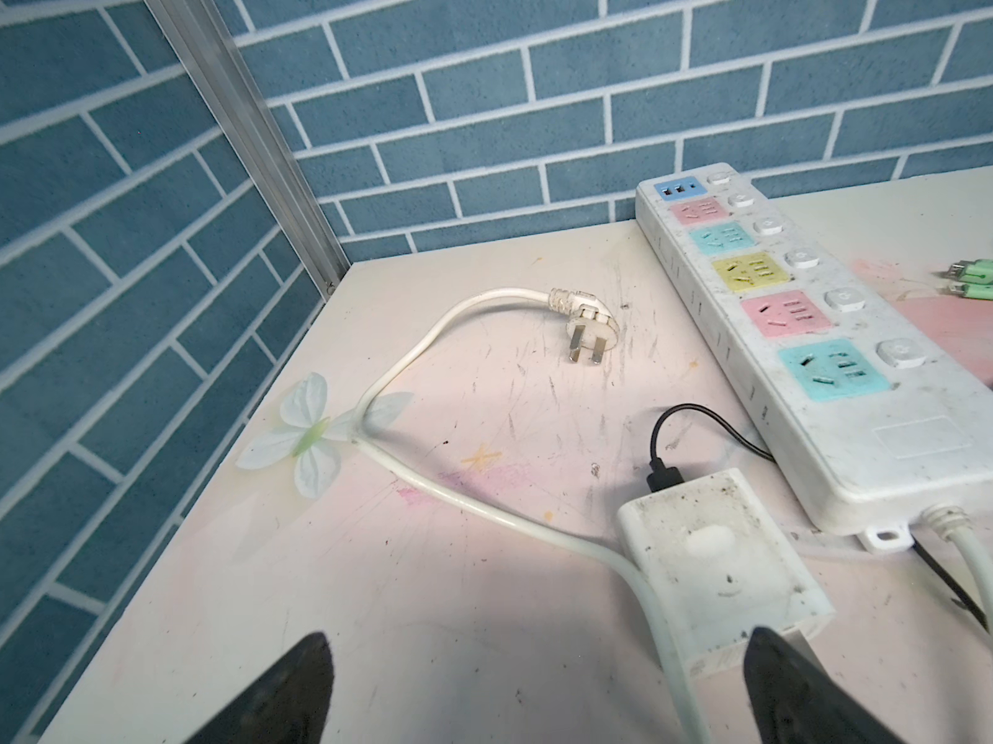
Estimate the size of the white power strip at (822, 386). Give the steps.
Real size: about 26.0 cm
Opposite edges: (643, 231), (960, 506)
Size in the image = sqrt((960 - 643)^2 + (506 - 231)^2) = 420 px
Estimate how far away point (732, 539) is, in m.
0.155
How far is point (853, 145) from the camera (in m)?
0.363
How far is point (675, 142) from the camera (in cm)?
37.4
